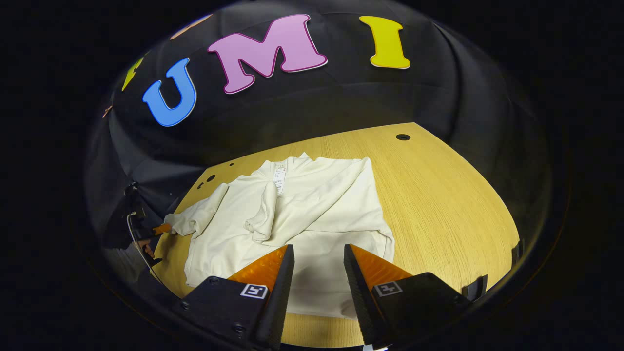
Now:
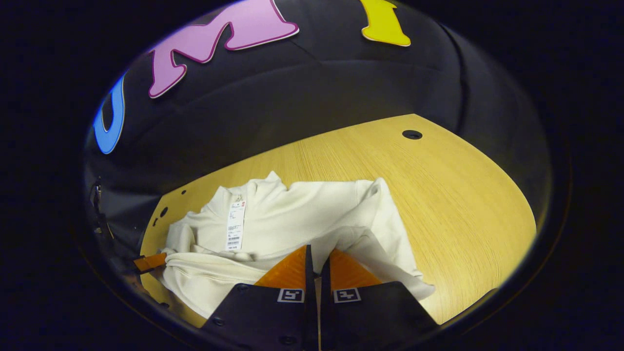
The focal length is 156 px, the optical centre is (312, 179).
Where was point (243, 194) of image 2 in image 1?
[284, 164]
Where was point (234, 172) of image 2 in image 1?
[276, 152]
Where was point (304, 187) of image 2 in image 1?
[324, 160]
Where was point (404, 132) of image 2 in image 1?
[397, 135]
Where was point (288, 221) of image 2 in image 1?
[312, 177]
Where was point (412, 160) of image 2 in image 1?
[394, 151]
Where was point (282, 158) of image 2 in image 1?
[312, 146]
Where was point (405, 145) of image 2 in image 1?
[395, 144]
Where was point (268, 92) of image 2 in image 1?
[306, 103]
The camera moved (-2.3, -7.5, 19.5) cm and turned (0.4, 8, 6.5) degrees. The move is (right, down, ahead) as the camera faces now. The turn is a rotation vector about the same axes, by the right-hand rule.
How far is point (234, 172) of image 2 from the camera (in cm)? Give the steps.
Match in image 1: (276, 152)
Lens distortion: too large to triangulate
Estimated depth ≈ 40.3 cm
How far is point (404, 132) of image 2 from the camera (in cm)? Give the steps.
Match in image 1: (397, 135)
Lens distortion: too large to triangulate
Estimated depth ≈ 35.3 cm
